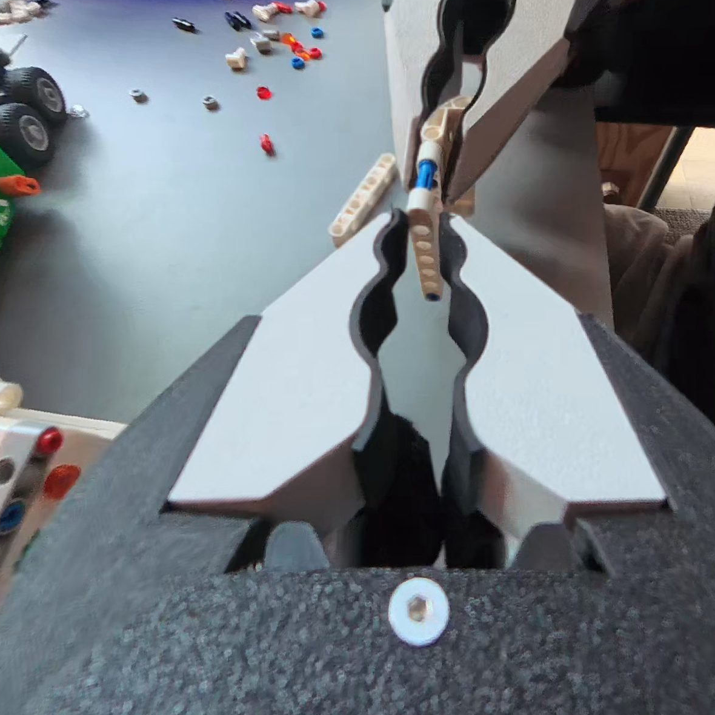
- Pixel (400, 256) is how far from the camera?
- 4.8 inches
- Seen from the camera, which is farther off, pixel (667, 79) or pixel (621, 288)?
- pixel (621, 288)
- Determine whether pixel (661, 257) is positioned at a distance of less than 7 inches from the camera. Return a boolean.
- false
